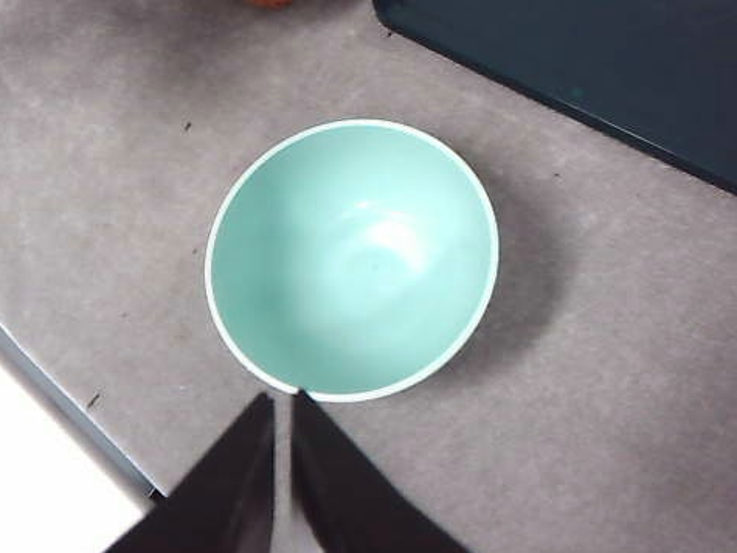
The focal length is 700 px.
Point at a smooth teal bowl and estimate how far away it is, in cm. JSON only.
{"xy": [351, 257], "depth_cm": 33.7}
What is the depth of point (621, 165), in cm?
31.3
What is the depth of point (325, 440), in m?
0.101
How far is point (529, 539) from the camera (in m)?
0.275
